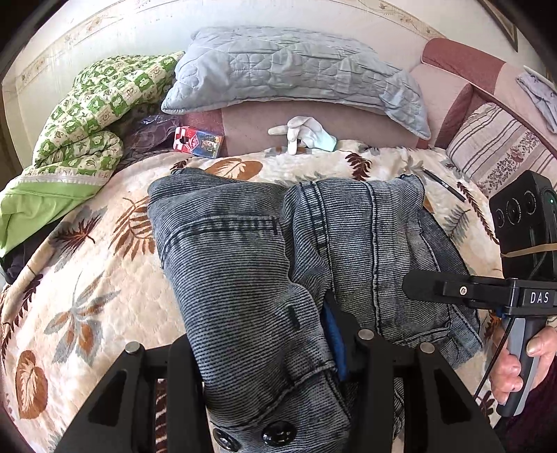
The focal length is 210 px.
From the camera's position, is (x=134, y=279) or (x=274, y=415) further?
(x=134, y=279)

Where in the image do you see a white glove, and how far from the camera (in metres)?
(302, 134), 0.467 metres

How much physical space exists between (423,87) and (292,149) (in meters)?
0.73

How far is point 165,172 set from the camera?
1.256ft

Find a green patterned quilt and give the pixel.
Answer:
(91,114)

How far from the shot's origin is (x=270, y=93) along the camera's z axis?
35.7 centimetres

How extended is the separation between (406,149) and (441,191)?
0.690 ft

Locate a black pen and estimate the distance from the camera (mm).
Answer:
[454, 190], 399 mm

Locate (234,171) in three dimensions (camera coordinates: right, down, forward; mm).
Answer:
(-87, -136, 409)

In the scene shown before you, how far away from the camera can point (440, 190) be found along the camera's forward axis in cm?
41.0

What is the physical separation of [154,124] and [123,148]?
0.10m

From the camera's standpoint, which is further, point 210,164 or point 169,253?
point 210,164

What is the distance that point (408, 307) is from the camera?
12.5 cm

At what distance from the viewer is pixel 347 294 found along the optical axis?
122mm

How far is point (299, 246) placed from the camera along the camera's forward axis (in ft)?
0.38

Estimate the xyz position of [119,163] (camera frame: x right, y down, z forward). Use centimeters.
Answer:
(-35.9, -17.2, 36.4)

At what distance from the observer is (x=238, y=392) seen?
0.214ft

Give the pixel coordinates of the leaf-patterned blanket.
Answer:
(79, 278)

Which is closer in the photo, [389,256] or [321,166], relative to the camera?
[389,256]

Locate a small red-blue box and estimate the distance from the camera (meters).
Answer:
(196, 140), 0.429 meters

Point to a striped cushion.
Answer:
[498,147]

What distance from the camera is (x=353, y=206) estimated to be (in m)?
0.13

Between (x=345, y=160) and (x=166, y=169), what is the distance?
39.4 centimetres
